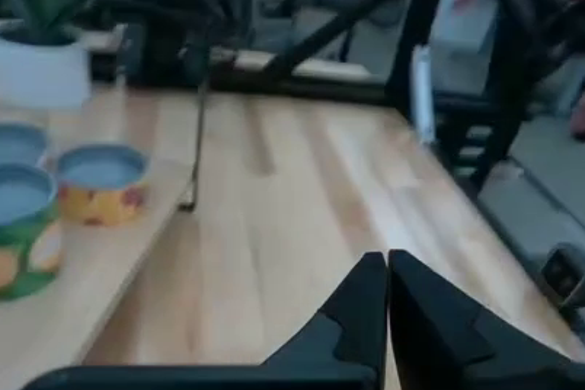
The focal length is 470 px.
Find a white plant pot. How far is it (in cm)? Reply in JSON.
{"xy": [38, 74], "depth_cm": 51.3}
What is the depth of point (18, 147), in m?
0.351
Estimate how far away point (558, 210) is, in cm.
252.6
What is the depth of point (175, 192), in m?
0.391
